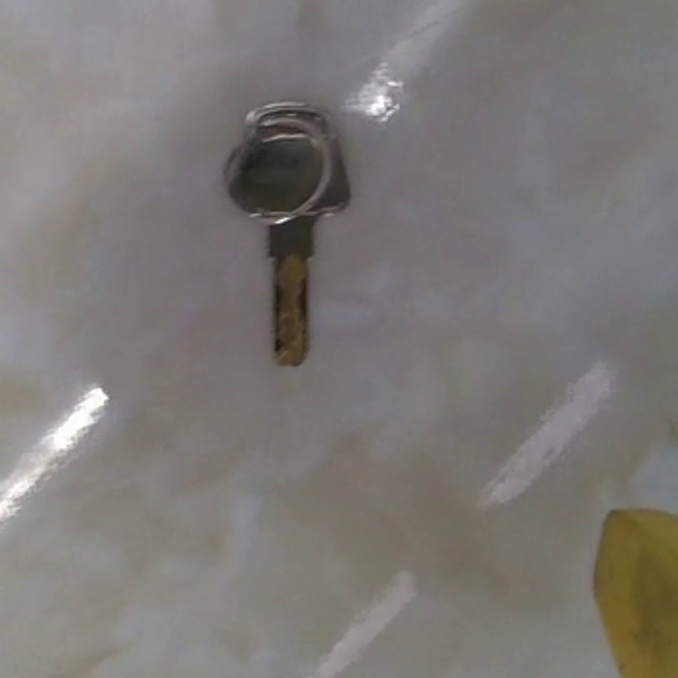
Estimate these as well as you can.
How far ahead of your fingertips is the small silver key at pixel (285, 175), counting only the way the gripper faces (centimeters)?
approx. 7.6 centimeters
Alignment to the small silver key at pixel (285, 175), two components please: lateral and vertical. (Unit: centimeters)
right: 0.3 centimeters; up: 2.1 centimeters
